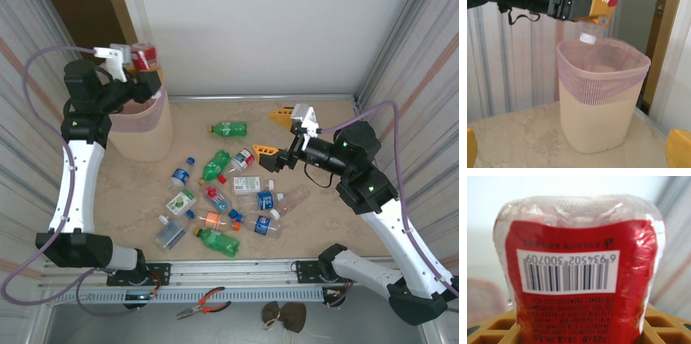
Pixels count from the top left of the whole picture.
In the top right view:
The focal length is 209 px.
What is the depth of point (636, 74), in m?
0.541
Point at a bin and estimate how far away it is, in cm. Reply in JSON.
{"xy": [602, 97], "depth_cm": 54.8}
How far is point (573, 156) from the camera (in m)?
0.643
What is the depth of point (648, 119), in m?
0.837
